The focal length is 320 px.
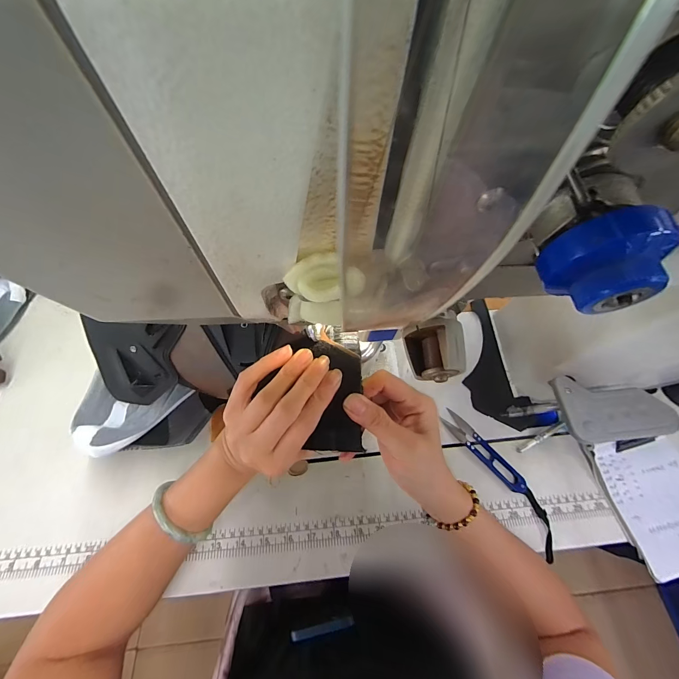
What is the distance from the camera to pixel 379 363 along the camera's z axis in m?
0.431

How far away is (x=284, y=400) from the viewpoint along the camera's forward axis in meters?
0.217

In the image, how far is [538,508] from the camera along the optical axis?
37.5 centimetres

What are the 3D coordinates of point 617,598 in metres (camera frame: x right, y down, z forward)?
(0.958, 0.892, 1.114)

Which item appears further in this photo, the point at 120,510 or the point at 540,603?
the point at 120,510

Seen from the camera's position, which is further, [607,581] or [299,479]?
[607,581]

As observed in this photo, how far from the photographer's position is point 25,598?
1.095 ft

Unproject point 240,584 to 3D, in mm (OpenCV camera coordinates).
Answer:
(-103, 254, 334)

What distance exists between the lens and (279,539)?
35.6 cm

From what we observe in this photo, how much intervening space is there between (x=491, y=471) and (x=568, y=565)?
1.245 m

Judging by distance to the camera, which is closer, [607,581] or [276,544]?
[276,544]

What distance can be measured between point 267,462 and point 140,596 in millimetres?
186

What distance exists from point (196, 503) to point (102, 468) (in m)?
0.197

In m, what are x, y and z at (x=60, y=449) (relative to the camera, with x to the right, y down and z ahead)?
(-0.351, 0.139, 0.406)

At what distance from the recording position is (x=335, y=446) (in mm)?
247

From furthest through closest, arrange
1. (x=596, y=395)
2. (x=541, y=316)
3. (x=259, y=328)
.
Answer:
1. (x=541, y=316)
2. (x=596, y=395)
3. (x=259, y=328)

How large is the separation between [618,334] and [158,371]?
408 millimetres

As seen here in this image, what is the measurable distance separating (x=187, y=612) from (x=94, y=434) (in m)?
1.066

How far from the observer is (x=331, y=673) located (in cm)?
44.6

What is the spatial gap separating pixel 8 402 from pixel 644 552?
799mm

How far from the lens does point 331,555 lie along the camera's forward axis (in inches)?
13.73

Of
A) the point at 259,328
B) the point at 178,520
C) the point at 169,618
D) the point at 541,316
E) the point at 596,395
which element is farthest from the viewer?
the point at 169,618

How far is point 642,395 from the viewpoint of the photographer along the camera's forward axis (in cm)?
34.1
